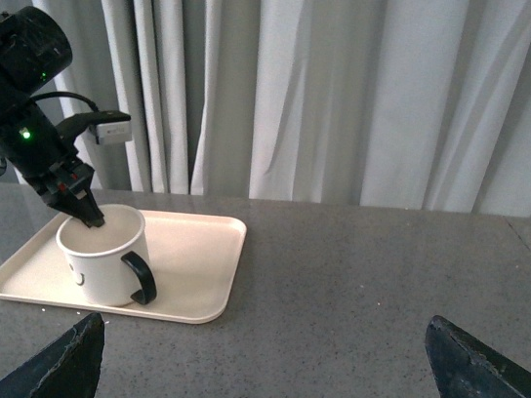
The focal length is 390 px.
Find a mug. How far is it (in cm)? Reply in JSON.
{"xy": [106, 256], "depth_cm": 40.0}
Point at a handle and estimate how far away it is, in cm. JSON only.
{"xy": [145, 295], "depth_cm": 42.8}
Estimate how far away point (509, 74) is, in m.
0.495
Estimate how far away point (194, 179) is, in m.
0.699
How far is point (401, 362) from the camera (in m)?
0.385
